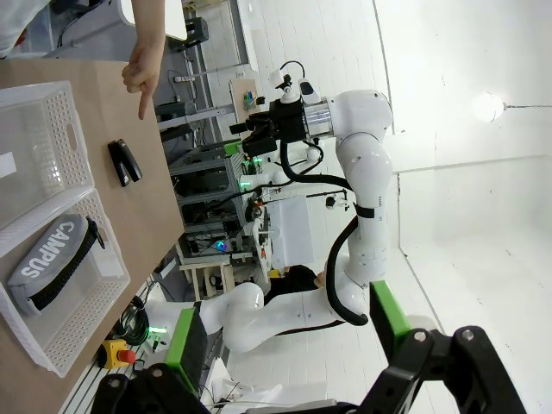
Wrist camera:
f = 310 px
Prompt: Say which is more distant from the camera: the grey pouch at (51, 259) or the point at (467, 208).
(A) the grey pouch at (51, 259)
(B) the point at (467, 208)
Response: (B) the point at (467, 208)

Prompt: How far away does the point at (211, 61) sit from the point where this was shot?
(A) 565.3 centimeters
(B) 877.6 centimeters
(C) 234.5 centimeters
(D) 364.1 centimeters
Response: (D) 364.1 centimeters

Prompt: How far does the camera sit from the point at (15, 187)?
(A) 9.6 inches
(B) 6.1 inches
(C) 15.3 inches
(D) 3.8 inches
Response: (C) 15.3 inches

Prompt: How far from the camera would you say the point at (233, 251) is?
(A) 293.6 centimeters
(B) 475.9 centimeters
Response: (A) 293.6 centimeters

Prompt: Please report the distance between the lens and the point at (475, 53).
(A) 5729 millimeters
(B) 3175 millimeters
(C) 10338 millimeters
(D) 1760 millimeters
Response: (B) 3175 millimeters

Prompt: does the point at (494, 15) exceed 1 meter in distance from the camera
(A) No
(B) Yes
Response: (B) Yes

